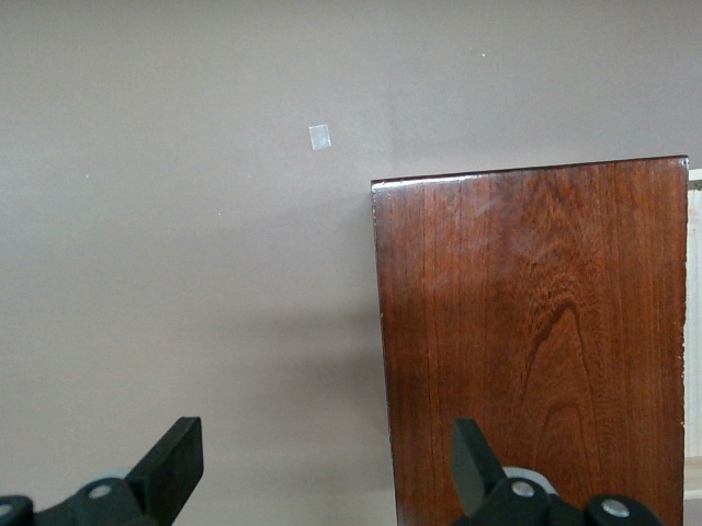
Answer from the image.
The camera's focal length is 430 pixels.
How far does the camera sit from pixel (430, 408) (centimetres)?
approx. 37.0 cm
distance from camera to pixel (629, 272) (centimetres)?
approx. 35.0 cm
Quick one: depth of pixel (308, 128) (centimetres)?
approx. 54.2 cm
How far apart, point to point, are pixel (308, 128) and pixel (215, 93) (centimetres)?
approx. 12.7 cm
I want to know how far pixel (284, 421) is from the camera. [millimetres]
approx. 593 mm
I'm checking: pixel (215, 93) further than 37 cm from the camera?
yes
